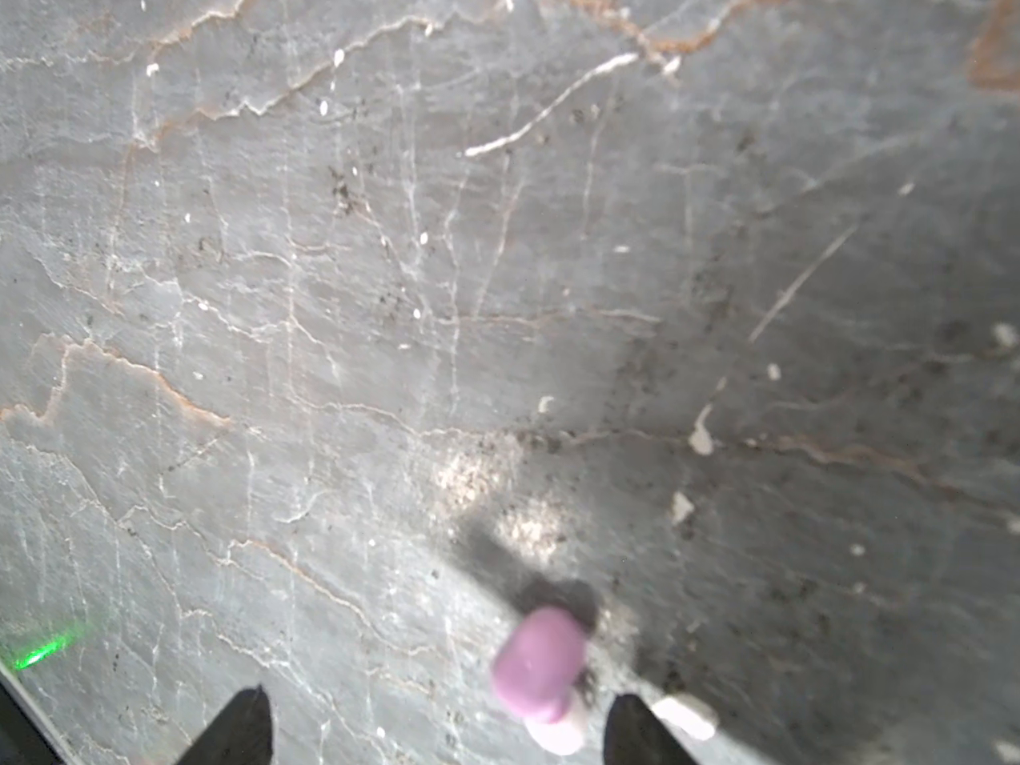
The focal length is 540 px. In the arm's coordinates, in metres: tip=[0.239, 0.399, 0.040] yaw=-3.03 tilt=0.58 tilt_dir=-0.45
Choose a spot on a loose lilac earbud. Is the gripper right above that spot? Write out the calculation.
Loose lilac earbud: pixel (540, 666)
Spot straight below the gripper: (501, 646)
Offset right in the picture: about 0.009 m
Offset up in the picture: about 0.000 m
Picture right, in the arm's axes = (cos(yaw), sin(yaw)) = (cos(-3.03), sin(-3.03)) = (-0.994, -0.111)
Picture up, in the arm's axes = (-sin(yaw), cos(yaw)) = (0.111, -0.994)
Move = offset right * picture right + offset up * picture up = 0.009 * (-0.994, -0.111) + 0.000 * (0.111, -0.994) = (-0.009, -0.001) m
New position = tip + move = (0.239, 0.399) + (-0.009, -0.001) = (0.230, 0.398) m
Distance to move = sqrt((-0.009)^2 + (-0.001)^2) = 0.009 m
Lined up (within 0.02 m)? 0.009 < 0.02, so yes
